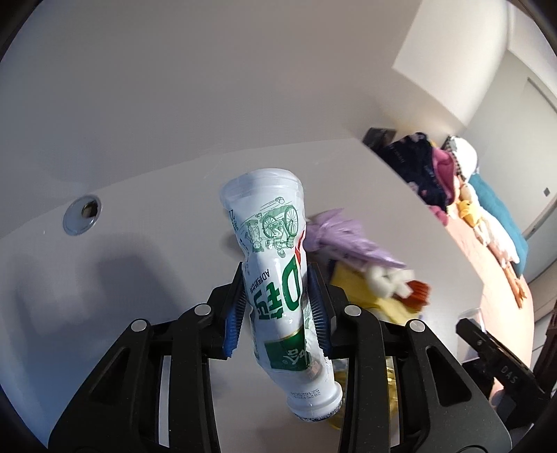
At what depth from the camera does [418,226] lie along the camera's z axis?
0.350 m

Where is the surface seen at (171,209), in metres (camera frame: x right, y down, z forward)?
(-0.129, -0.014, 0.235)

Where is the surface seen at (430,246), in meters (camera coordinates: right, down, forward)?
(0.281, 0.047, 0.326)

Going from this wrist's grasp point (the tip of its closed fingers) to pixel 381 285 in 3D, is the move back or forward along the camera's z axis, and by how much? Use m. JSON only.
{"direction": "forward", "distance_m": 0.053}

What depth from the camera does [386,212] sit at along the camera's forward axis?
34.7cm

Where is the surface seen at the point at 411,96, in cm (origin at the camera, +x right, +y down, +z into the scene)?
(40.3, -38.2, 48.0)

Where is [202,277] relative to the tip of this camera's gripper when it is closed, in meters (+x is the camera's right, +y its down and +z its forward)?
(-0.076, 0.021, 0.067)

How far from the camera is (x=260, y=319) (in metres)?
0.079

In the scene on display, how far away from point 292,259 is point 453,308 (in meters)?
0.359

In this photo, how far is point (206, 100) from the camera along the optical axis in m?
0.232

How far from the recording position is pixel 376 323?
0.221 feet

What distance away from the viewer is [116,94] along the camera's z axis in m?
0.151

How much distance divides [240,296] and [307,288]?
0.033 meters

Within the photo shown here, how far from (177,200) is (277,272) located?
21.6cm

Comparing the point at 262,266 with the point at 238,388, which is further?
the point at 238,388

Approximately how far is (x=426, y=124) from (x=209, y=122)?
0.959 metres

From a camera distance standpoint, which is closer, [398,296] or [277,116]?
[398,296]

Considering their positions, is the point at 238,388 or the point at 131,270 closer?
the point at 238,388

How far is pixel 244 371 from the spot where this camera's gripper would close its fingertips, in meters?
0.103

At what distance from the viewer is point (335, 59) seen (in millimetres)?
272

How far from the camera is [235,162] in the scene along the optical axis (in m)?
0.317

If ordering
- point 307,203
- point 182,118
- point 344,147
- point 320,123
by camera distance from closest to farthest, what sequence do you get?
point 182,118
point 307,203
point 320,123
point 344,147

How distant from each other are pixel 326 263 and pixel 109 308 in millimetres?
226

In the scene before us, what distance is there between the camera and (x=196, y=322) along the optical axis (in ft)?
0.227

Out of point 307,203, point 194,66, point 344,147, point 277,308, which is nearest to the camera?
point 277,308

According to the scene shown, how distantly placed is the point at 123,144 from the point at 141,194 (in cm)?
7.1

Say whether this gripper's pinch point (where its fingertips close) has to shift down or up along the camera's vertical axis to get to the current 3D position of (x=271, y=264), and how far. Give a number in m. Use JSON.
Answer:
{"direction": "up", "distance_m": 0.019}
